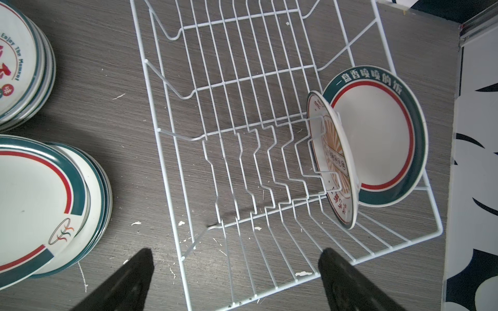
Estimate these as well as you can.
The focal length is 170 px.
[request] Approach-axis distance from fingertips to the green-rimmed plate @ [377, 134], please.
[reply] about 14.7 cm
[request] If you want to line up with the green-rimmed plate @ [377, 134], is it a left or a right move?
[reply] right
[request] To aim straight at the green-rimmed plate @ [377, 134], how far up or down in the tool frame should the gripper travel?
[reply] up: 1.4 cm
